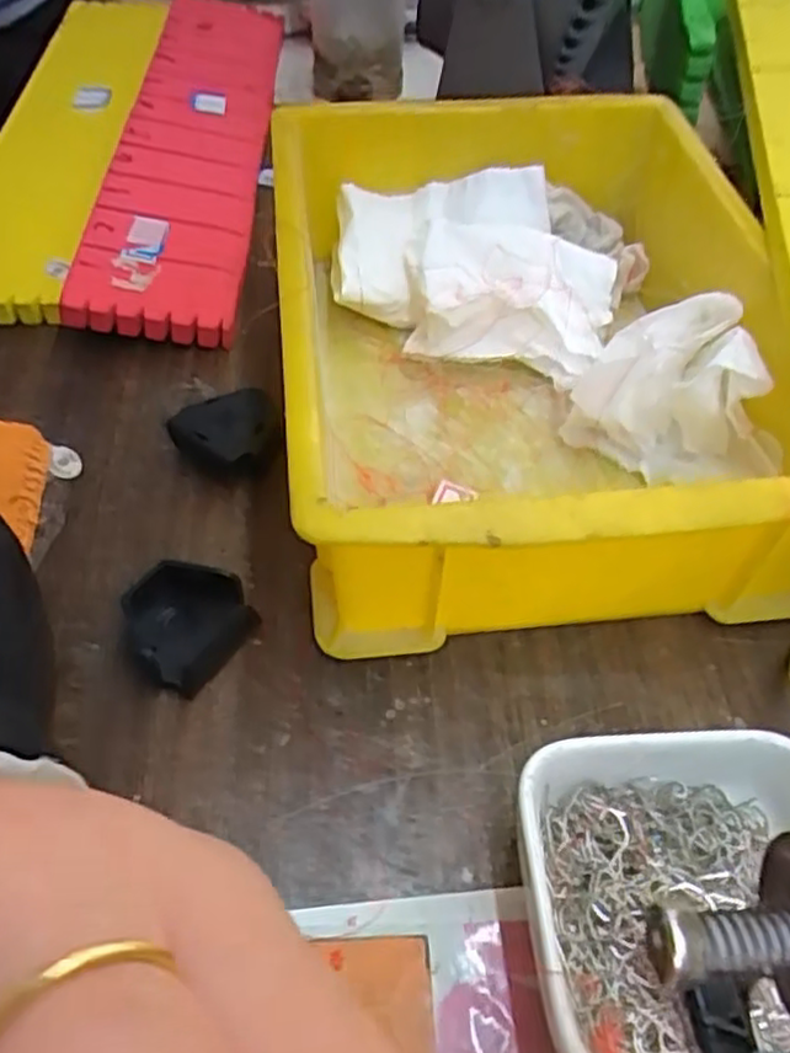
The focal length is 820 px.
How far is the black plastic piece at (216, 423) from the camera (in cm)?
31.8
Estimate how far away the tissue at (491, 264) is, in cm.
36.4
